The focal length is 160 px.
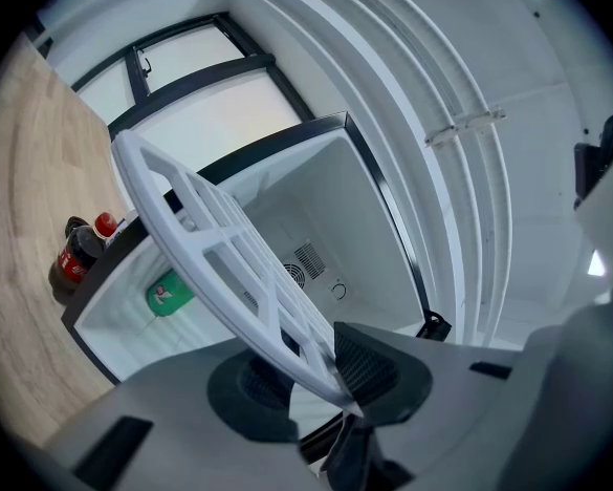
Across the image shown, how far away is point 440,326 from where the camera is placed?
0.760 feet

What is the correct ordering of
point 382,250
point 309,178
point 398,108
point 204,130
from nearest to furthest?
point 382,250 → point 309,178 → point 398,108 → point 204,130

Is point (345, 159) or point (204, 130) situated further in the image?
point (204, 130)

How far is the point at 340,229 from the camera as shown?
30.6 cm

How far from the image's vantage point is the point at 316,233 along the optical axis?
382 mm

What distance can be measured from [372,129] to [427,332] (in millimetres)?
946

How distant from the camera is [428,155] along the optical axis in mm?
664

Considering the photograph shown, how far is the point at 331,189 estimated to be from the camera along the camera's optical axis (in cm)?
24.5

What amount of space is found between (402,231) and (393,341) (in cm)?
18.6

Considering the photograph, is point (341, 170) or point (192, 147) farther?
point (192, 147)

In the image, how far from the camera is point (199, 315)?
29.5 cm

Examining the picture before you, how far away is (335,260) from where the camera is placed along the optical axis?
1.323 ft

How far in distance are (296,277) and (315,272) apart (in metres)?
0.053

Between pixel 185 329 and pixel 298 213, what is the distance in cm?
36.9

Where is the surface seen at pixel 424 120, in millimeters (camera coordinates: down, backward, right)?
(-626, -538, 583)

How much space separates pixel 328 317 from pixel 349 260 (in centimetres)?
17.5

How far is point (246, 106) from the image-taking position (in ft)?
2.501

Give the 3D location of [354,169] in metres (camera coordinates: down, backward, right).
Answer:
(-0.099, -0.187, 0.062)

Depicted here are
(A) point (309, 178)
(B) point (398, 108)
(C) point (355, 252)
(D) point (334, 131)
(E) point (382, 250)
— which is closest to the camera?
(D) point (334, 131)

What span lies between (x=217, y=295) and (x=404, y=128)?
109.1cm

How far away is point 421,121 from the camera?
554mm

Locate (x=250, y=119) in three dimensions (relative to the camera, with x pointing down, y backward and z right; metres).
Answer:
(-0.766, -0.781, -0.345)

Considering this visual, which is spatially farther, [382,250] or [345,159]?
[382,250]
